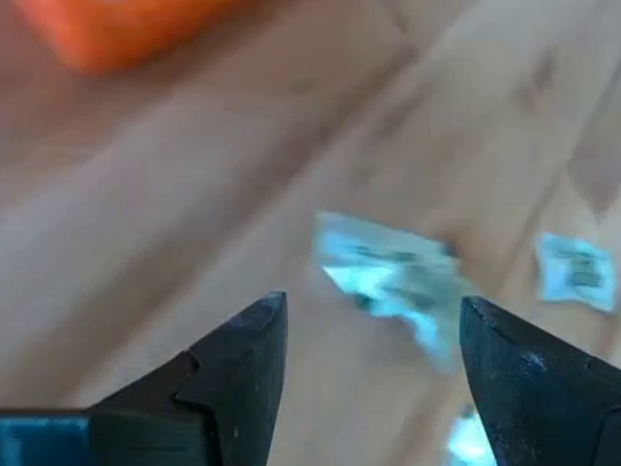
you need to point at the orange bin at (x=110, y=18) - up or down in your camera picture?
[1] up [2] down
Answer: 1
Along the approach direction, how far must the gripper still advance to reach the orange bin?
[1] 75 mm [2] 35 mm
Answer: 2
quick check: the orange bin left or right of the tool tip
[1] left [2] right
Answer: 1
